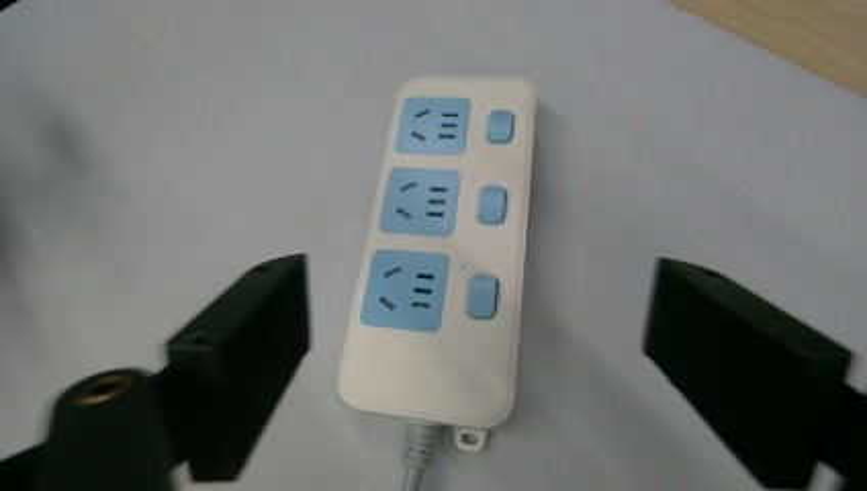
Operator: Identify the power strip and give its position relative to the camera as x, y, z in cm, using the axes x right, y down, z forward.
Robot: (-0.2, 4.7, 17.5)
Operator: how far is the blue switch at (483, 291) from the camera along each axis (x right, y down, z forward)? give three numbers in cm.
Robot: (2.1, 1.9, 18.2)
